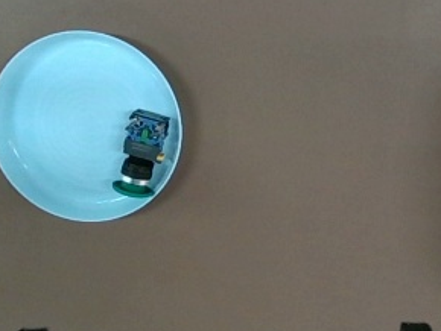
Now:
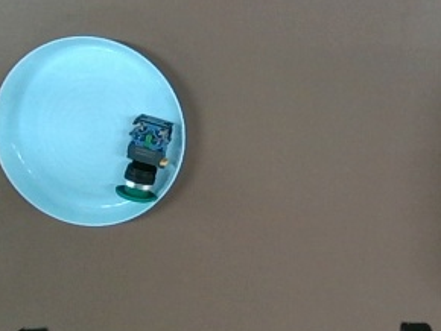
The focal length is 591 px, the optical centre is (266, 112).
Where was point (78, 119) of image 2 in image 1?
[74, 114]
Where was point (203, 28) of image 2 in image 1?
[199, 21]
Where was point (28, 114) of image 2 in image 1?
[23, 110]
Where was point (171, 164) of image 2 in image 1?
[167, 159]
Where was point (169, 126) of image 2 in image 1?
[166, 121]
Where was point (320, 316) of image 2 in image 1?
[318, 311]
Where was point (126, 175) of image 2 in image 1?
[123, 170]
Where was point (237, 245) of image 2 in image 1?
[235, 240]
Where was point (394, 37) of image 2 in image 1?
[392, 29]
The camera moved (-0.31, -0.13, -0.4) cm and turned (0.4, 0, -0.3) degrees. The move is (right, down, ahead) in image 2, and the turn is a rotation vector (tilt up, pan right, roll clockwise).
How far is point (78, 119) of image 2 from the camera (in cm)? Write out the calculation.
Same point in image 1: (74, 114)
Lens distortion: small
Corrected for the turn = (74, 114) rotated by (-0.4, 0, 0.3) degrees = (74, 117)
Parallax in x = 74 − 78 = -4 px, too small to triangulate
Depth ≈ 57.2 cm
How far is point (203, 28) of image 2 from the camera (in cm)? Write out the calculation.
Same point in image 1: (199, 21)
Lens distortion: small
Corrected for the turn = (199, 21) rotated by (-0.4, 0, 0.3) degrees = (200, 25)
Parallax in x = 200 − 203 = -3 px, too small to triangulate
Depth ≈ 55.4 cm
